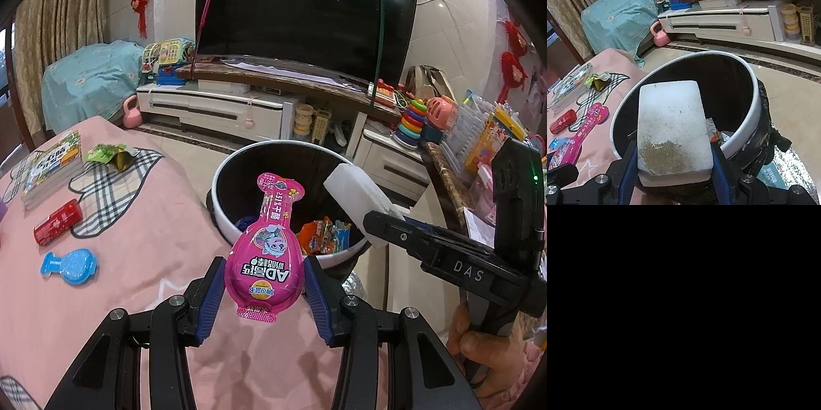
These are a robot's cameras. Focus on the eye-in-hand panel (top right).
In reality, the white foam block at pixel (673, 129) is 1.8 in wide.
